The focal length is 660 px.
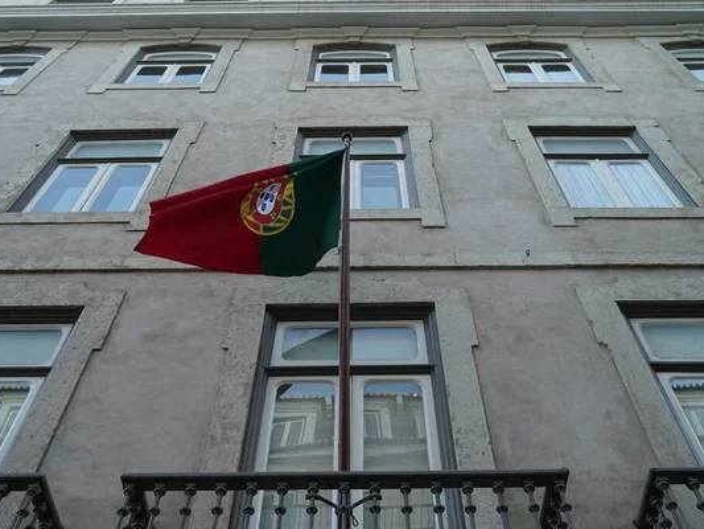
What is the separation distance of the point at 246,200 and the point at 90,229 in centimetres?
229

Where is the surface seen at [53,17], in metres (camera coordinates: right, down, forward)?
(-5.14, -4.24, 11.39)

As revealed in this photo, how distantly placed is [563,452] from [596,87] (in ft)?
21.3

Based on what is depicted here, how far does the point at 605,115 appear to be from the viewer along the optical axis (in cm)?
868

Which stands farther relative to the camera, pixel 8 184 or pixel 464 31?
pixel 464 31

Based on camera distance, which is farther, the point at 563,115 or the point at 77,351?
the point at 563,115

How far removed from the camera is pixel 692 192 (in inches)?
278

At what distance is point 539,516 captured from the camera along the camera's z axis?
3964 millimetres

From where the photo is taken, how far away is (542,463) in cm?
443

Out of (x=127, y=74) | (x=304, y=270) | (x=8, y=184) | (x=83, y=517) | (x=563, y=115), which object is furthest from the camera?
(x=127, y=74)

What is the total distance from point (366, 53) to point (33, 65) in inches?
208

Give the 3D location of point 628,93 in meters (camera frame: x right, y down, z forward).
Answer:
(3.88, -2.40, 9.20)

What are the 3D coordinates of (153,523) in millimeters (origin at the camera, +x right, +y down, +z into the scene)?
(-1226, 1599, 4088)

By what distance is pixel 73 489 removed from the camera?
14.2ft

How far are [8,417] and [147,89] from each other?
5778 millimetres

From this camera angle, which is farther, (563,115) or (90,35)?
(90,35)

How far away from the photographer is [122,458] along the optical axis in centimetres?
453

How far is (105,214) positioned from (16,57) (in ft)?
19.6

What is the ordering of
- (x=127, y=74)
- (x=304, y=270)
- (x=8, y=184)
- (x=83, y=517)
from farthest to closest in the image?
1. (x=127, y=74)
2. (x=8, y=184)
3. (x=304, y=270)
4. (x=83, y=517)

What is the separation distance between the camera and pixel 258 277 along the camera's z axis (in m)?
6.10

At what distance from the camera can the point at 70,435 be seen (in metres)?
4.71

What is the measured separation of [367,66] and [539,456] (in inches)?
302

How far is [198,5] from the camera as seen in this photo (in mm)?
11578
